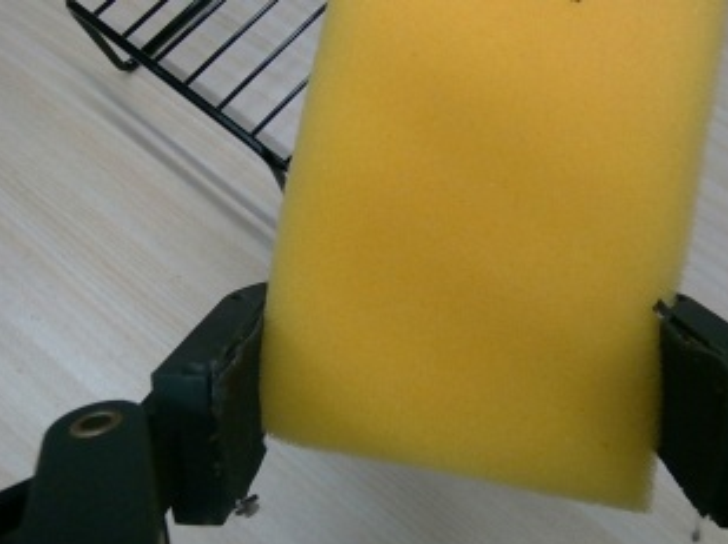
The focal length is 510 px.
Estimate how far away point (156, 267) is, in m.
0.215
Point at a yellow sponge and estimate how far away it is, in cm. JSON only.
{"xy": [491, 198], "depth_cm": 8.7}
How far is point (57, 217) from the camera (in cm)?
22.0
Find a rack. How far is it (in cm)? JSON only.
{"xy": [227, 50], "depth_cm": 24.3}
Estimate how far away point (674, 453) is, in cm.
8.3
